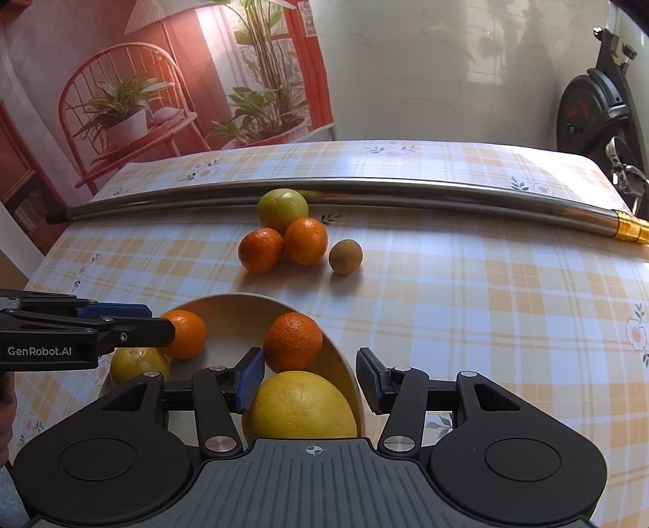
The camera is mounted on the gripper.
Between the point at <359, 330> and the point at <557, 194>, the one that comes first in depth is the point at <359, 330>.
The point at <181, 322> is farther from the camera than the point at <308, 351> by 0.03 m.
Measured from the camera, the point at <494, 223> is 0.23 m away.
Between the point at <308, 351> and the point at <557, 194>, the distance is 0.32 m.
